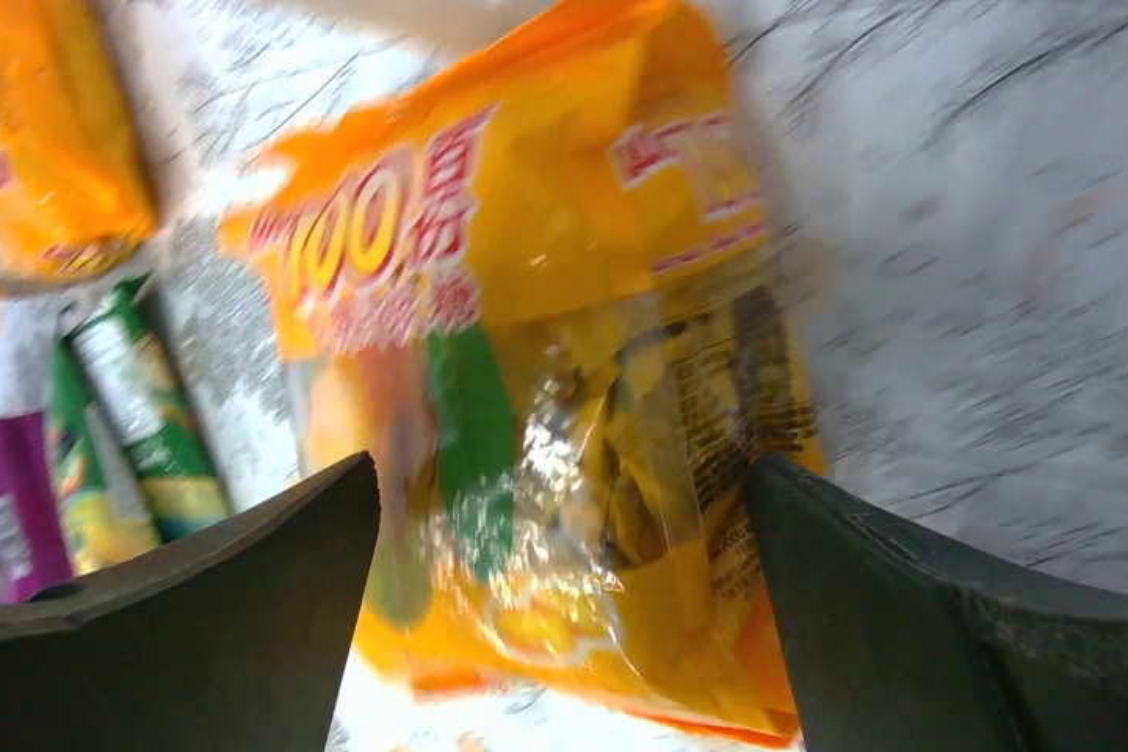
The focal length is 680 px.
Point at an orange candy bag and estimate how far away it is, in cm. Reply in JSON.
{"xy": [506, 246], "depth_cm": 11.8}
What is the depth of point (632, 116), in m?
0.119
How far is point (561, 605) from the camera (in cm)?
12.7
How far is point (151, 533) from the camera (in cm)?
31.0
